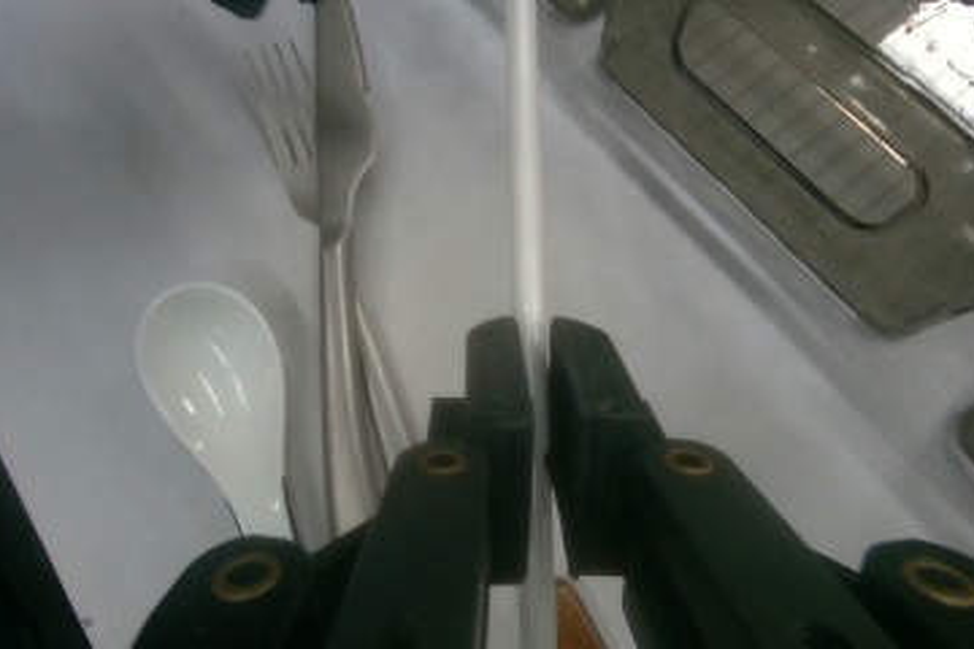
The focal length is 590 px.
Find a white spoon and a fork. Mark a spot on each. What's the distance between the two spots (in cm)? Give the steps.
White spoon: at (204, 347), depth ~ 18.5 cm
Fork: at (363, 452), depth ~ 18.4 cm
Difference in the image plane ~ 6.1 cm
Depth difference = 18.5 - 18.4 = 0.1 cm
Distance = sqrt(difference in the image plane**2 + depth difference**2) = sqrt(6.1**2 + 0.1**2) = 6.1 cm
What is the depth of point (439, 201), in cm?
21.4
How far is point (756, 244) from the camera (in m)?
0.20
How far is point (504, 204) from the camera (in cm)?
21.3
